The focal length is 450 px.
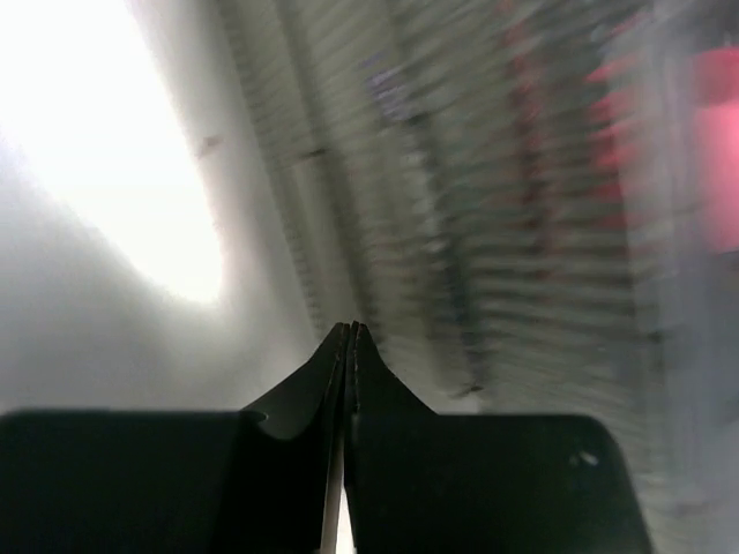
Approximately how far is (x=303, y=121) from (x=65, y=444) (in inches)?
5.73

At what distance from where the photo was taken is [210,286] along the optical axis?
0.182m

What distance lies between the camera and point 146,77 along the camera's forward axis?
16.4 cm

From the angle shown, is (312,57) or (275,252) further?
(275,252)

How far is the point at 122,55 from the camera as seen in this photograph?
0.160m

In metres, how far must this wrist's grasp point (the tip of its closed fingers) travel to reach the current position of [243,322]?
0.062

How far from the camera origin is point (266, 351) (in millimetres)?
196

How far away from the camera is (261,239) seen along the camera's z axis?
19.1 cm

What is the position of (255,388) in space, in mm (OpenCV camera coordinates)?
(-49, 45, 195)

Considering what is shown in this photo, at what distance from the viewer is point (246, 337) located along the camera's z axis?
19.1cm

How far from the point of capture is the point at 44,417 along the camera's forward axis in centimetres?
3.4

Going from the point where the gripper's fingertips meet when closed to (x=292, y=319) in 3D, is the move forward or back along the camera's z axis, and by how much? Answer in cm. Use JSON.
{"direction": "forward", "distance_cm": 5.2}

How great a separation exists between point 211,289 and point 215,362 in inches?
1.20

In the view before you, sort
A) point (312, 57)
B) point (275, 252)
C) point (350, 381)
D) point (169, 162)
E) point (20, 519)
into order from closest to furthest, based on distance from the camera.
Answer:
point (20, 519) → point (350, 381) → point (312, 57) → point (169, 162) → point (275, 252)

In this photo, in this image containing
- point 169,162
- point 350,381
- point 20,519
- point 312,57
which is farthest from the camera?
point 169,162

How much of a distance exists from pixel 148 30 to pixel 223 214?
0.231ft

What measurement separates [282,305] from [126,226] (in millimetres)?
68

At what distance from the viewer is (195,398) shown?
183mm

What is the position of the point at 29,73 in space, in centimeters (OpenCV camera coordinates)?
(-11.2, -6.9, 14.7)

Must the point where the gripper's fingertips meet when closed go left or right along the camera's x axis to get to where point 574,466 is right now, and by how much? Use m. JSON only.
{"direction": "right", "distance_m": 0.021}

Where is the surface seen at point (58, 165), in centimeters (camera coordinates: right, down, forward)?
(-10.7, -4.0, 15.3)

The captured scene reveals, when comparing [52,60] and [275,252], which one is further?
[275,252]

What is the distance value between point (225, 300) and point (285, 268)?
2.9 centimetres

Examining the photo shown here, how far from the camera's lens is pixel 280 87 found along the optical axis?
0.538ft

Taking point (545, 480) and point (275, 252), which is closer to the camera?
point (545, 480)

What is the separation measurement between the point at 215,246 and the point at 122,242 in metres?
0.033

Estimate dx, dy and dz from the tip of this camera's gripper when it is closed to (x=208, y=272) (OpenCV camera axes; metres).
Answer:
(-0.058, -0.021, 0.032)
